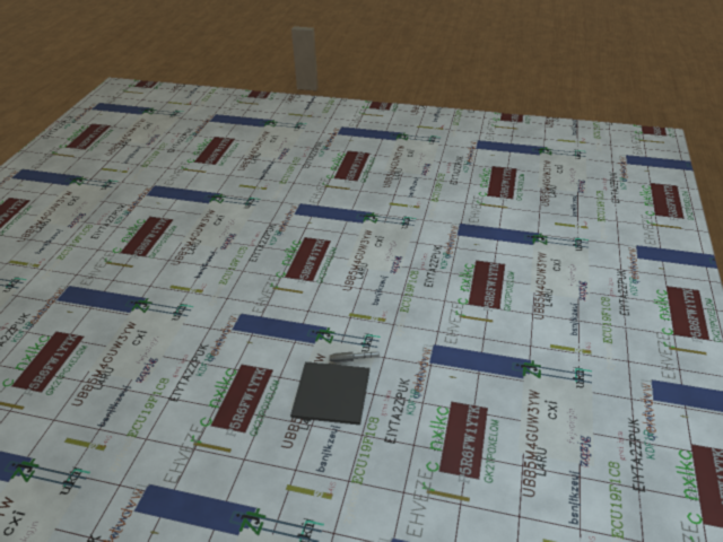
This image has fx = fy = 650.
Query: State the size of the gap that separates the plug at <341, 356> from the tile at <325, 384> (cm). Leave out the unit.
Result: 0.4
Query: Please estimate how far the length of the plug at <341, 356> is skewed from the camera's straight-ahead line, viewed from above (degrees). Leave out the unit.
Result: 86
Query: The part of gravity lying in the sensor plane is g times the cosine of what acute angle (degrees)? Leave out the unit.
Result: 41
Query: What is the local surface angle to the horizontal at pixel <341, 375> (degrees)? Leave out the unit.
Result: 0
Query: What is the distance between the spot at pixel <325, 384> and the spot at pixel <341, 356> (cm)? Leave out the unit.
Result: 4.0
